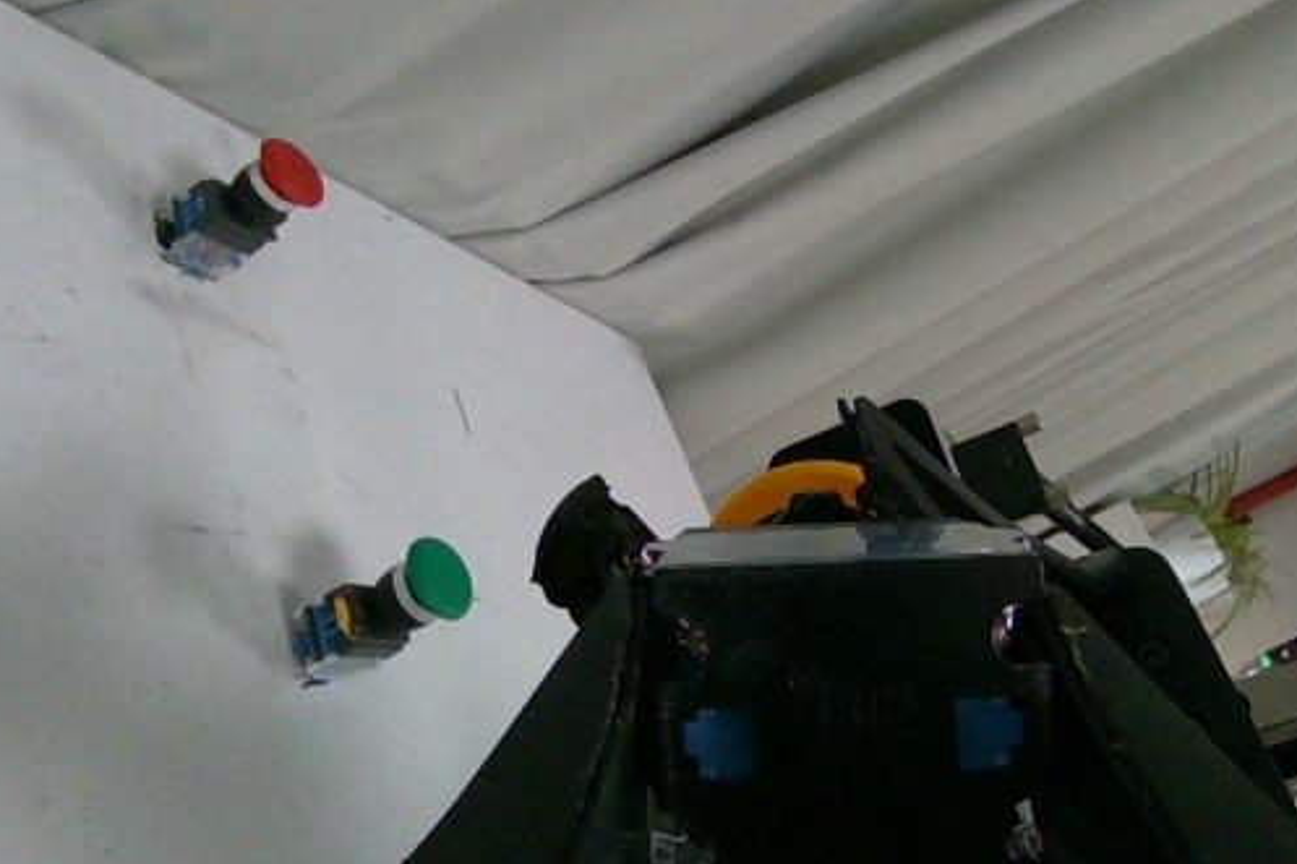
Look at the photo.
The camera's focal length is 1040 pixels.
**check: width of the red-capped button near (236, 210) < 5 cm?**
Yes

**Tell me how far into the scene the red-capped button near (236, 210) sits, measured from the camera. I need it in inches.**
19.6 in

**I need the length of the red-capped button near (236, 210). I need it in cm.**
8.5 cm

